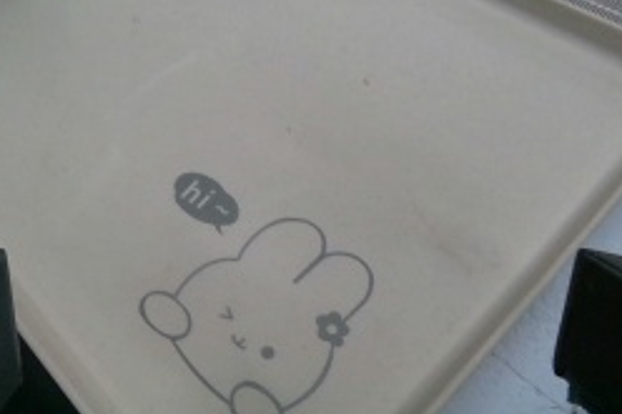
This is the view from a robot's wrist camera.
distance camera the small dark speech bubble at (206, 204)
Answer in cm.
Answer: Approx. 22cm
